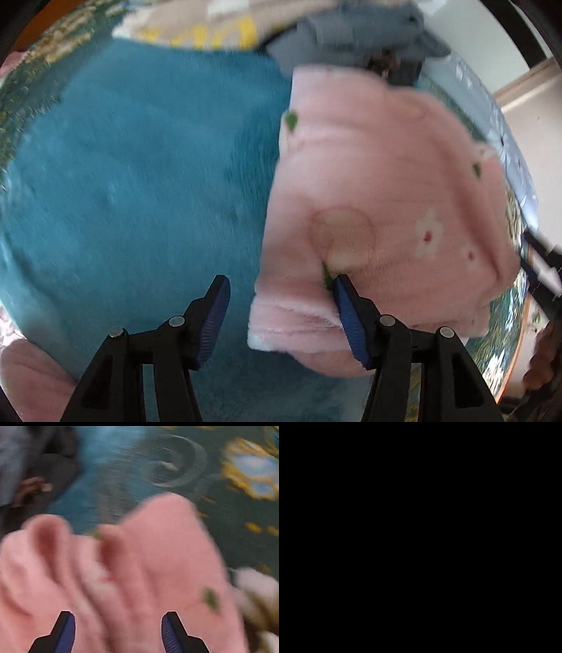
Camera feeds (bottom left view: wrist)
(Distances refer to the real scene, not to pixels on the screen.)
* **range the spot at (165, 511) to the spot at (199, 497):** 0.07 m
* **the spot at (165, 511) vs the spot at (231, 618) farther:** the spot at (165, 511)
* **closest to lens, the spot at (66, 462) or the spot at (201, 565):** the spot at (201, 565)
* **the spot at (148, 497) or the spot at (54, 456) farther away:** the spot at (54, 456)
